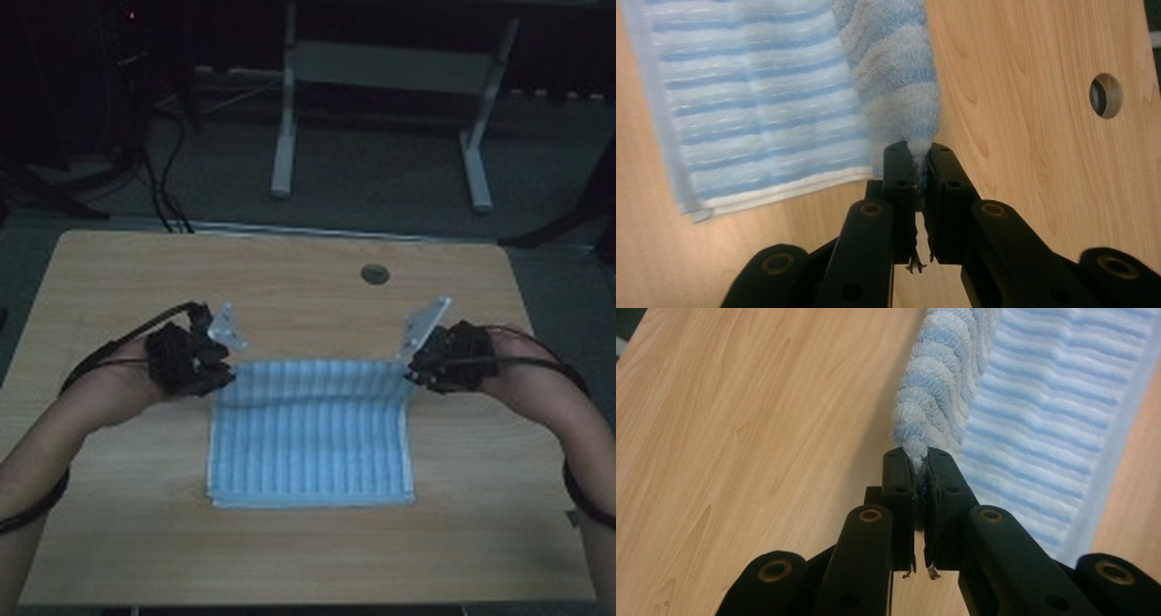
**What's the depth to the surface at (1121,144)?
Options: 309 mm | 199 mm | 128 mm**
309 mm

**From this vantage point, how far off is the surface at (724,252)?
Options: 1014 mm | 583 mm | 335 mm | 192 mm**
192 mm

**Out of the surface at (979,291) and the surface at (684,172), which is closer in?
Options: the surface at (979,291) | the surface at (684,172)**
the surface at (979,291)

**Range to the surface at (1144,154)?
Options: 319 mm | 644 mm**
319 mm

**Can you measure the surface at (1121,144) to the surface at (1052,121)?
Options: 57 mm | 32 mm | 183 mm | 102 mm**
102 mm

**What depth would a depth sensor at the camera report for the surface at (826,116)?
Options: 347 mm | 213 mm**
213 mm

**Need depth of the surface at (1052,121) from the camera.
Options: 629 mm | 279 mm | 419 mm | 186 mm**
279 mm

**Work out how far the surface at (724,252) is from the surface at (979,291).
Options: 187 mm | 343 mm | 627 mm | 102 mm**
187 mm

